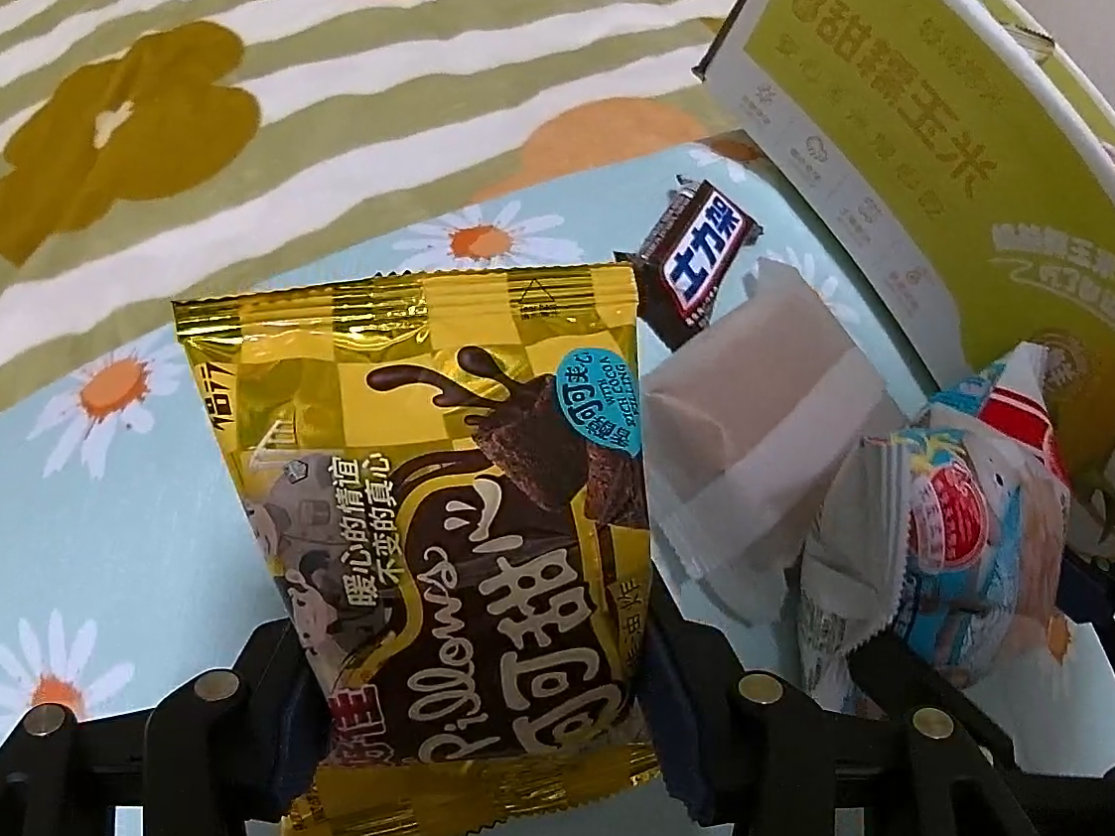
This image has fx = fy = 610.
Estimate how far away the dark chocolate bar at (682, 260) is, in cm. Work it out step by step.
Actual size ≈ 2.9 cm
Opposite edges: (646, 236), (719, 285)
Apparent size = sqrt((719 - 646)^2 + (285 - 236)^2) = 88 px
Depth = focal length * actual size / apparent size = 610 * 2.9 / 88 = 20.1 cm
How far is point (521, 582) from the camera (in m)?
0.087
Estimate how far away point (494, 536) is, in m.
0.087
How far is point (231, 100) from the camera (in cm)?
44.3
